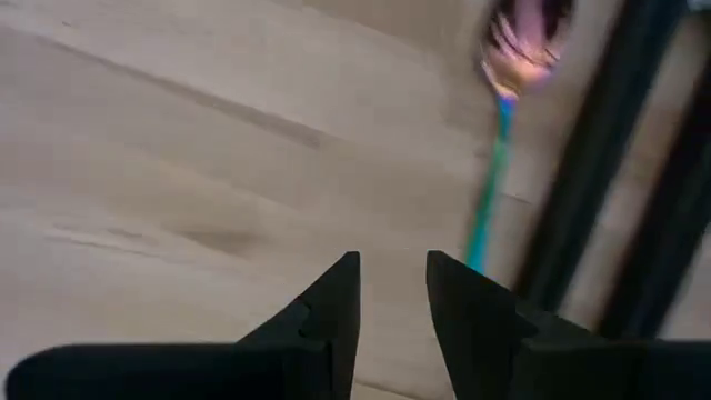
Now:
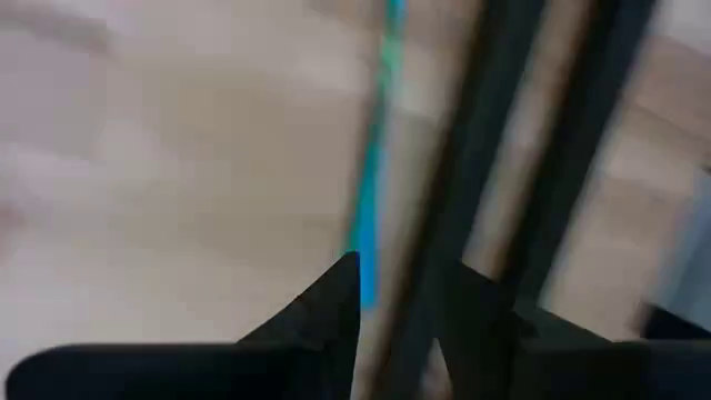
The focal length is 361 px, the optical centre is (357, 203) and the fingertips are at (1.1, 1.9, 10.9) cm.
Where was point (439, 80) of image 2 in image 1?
[538, 174]
